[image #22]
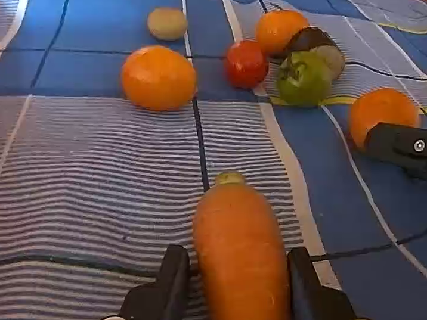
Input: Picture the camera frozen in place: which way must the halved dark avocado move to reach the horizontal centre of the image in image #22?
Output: Left.
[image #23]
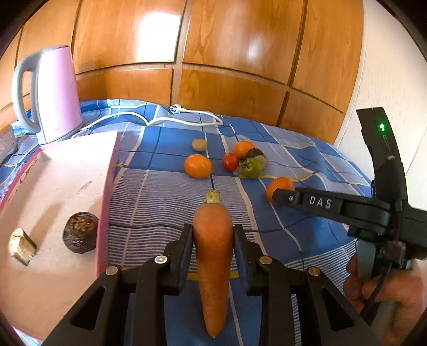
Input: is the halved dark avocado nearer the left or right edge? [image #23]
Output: Left.
